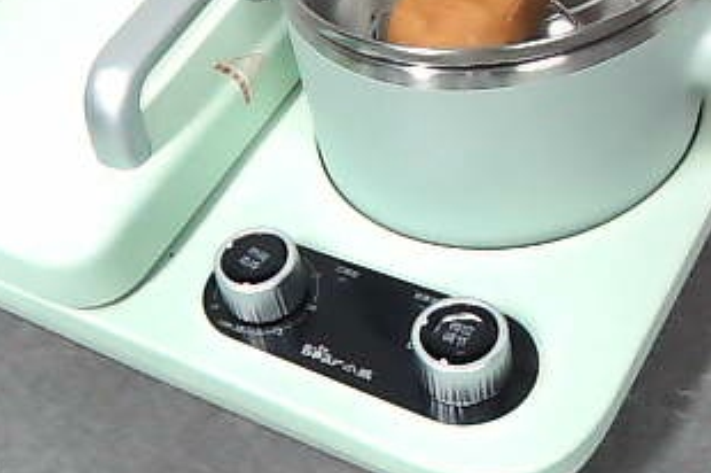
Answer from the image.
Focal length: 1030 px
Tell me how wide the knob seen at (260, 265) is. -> Approximately 0.033 m.
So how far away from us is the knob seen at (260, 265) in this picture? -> Approximately 0.389 m.
